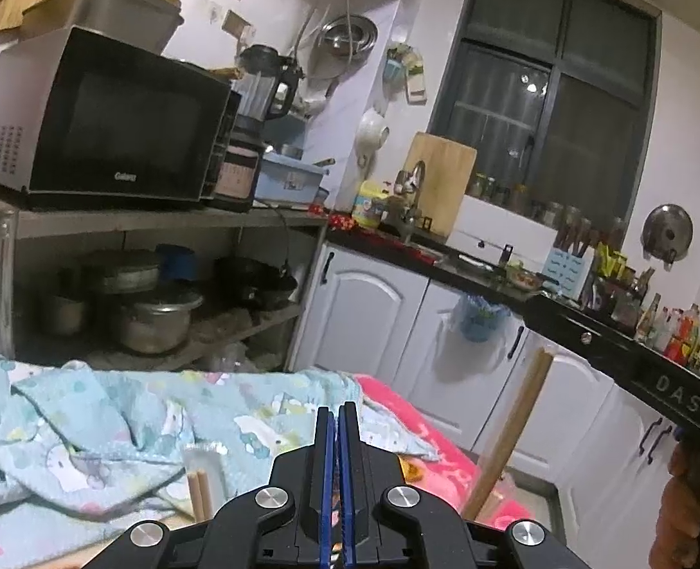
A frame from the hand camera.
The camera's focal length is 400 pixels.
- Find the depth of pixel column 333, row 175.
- I'd estimate 172.0 cm.
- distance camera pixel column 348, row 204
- Roughly 188.6 cm.
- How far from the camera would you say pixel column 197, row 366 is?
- Its depth is about 106.0 cm.
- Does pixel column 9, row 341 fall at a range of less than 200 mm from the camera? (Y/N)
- N
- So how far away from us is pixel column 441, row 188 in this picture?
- It's 184.3 cm away.
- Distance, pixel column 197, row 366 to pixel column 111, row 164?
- I'd say 68.0 cm.
